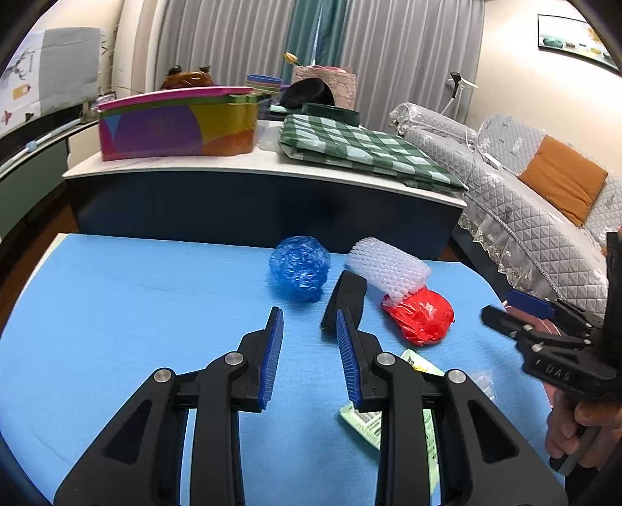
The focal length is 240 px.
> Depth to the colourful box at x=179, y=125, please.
22.0 cm.
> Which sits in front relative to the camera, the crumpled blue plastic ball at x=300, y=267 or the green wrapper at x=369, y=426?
The green wrapper.
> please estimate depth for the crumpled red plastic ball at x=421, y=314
21.3 cm.
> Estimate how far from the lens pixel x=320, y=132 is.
35.0 cm.
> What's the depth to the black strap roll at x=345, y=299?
19.9 cm.
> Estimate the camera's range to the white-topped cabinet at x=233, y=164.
23.9 cm.
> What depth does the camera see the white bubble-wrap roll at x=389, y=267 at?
23.8 cm.
